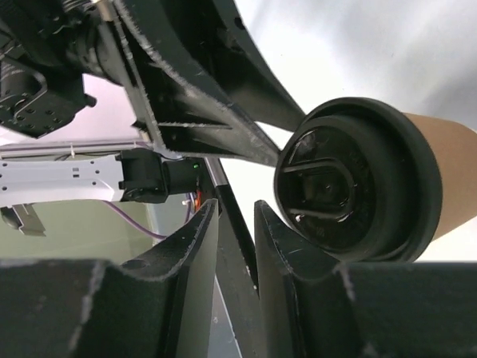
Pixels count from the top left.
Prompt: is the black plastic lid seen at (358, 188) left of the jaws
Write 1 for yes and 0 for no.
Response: 0

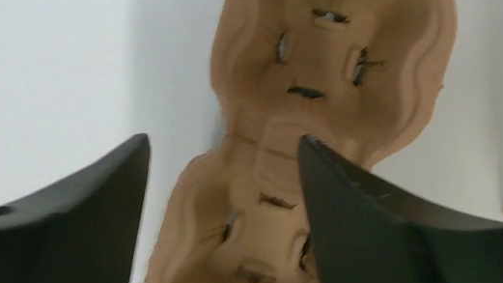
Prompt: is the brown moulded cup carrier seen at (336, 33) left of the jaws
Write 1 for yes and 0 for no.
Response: 0

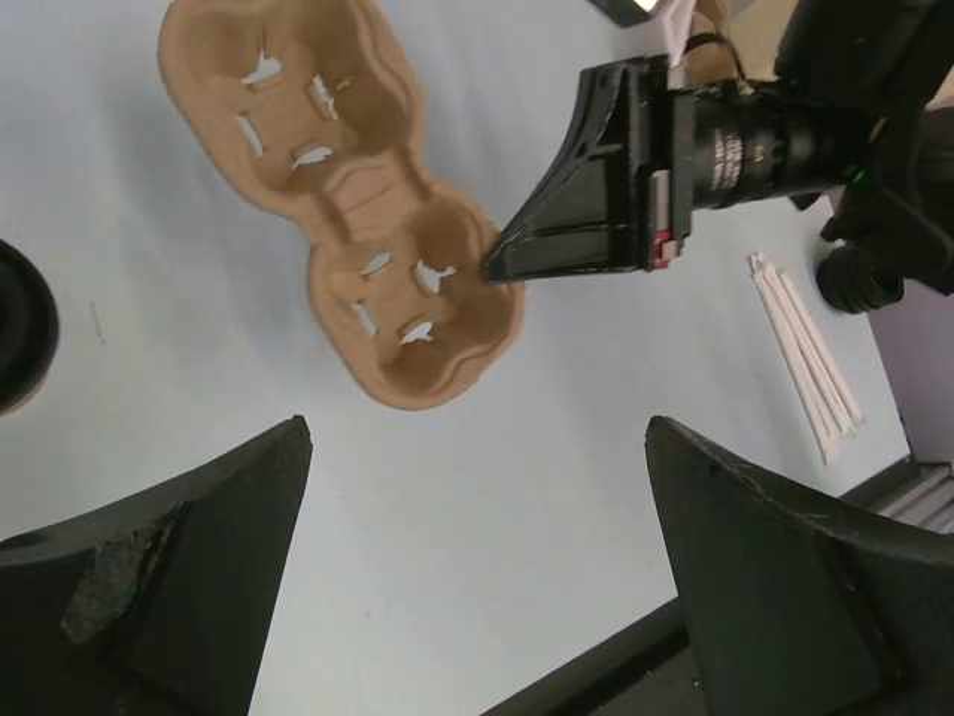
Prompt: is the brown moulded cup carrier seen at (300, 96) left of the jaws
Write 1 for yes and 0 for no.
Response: 1

